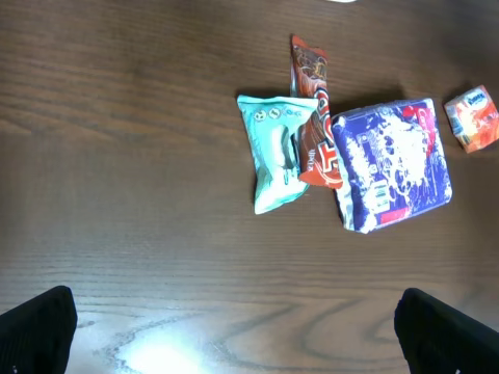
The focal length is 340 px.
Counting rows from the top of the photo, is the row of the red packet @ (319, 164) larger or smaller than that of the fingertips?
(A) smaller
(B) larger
(A) smaller
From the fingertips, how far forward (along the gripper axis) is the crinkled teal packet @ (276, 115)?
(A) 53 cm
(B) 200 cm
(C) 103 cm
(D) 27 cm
(D) 27 cm
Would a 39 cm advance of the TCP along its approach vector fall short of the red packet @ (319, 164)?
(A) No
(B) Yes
(A) No
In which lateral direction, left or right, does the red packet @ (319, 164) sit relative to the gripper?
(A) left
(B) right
(B) right
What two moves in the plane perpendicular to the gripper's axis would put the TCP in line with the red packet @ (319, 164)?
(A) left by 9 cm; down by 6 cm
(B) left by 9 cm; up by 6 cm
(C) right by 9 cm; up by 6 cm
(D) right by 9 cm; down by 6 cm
(D) right by 9 cm; down by 6 cm
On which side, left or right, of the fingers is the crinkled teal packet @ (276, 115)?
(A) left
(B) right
(B) right
